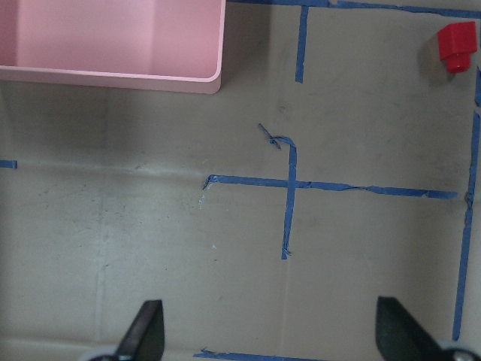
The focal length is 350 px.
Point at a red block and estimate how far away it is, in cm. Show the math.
Pixel: (458, 45)
Edges: (455, 23), (460, 72)
Span in pixels = sqrt((460 - 455)^2 + (72 - 23)^2) = 49 px
Real span ≈ 6.0 cm
Depth = focal length * real span / span in pixels = 350 * 6.0 / 49 = 42.9 cm
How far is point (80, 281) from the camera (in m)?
0.48
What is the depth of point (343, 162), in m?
0.47
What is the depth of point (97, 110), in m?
0.47
